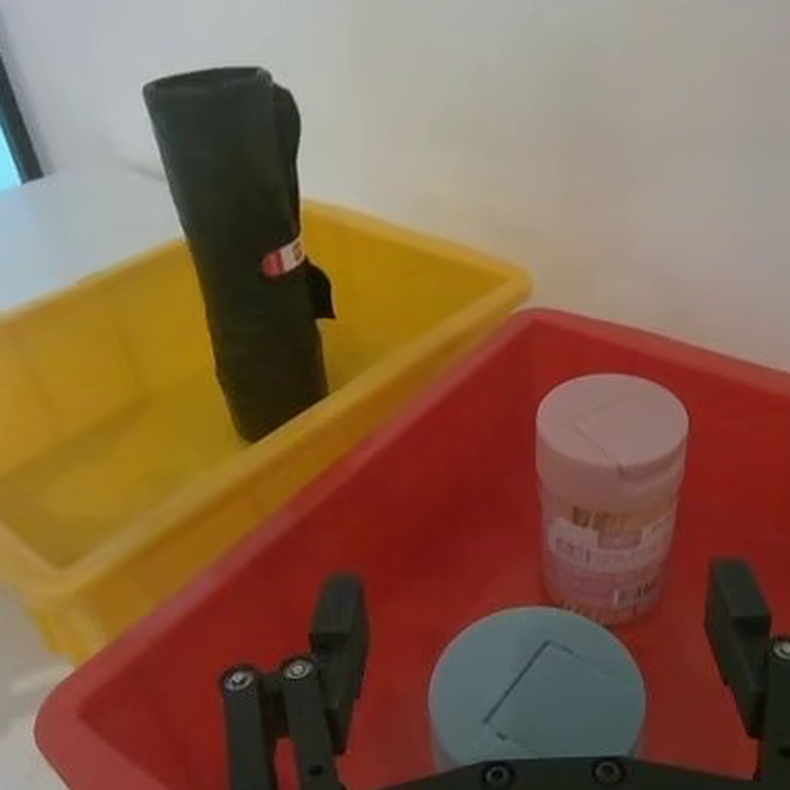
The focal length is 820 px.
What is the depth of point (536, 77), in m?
0.395
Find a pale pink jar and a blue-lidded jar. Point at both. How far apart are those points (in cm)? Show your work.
Pale pink jar: at (615, 491), depth ≈ 25.0 cm
Blue-lidded jar: at (534, 685), depth ≈ 18.4 cm
Offset across the image ≈ 4.7 cm
Depth offset = 25.0 − 18.4 = 6.6 cm
Straight-line distance = √(offset across the image² + depth offset²) = √(4.7² + 6.6²) = 8.1 cm
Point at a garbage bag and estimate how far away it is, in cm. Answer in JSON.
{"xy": [242, 242], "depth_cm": 32.3}
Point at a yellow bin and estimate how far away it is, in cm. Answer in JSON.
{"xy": [92, 437], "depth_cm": 38.8}
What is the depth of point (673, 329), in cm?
41.5
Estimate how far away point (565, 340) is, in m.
0.334
